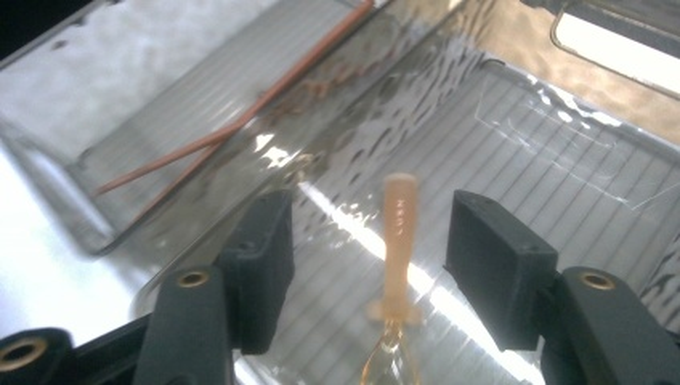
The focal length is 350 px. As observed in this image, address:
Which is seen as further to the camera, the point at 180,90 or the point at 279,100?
the point at 180,90

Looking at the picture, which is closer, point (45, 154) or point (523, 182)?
point (523, 182)

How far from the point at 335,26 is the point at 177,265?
0.769ft

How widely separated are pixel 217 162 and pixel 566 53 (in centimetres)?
21.6

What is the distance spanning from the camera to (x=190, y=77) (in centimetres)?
28.1

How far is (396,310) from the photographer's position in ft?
0.595

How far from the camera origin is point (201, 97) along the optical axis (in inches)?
10.64

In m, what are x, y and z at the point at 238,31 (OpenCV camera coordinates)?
(-0.087, -0.139, 0.299)

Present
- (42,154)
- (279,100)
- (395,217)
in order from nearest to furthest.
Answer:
(279,100) → (395,217) → (42,154)

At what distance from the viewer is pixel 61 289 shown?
0.214m

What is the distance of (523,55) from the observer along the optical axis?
0.768ft

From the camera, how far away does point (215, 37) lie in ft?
0.943

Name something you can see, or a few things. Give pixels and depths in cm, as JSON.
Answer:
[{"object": "pale amber plastic spoon", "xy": [400, 241], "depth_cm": 18.6}]

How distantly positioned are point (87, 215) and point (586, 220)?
12.32 inches

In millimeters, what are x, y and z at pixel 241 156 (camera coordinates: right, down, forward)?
(-46, -17, 162)

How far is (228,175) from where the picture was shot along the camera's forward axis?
0.532 ft

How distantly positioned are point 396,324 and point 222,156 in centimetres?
12.0

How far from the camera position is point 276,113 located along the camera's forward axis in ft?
0.540
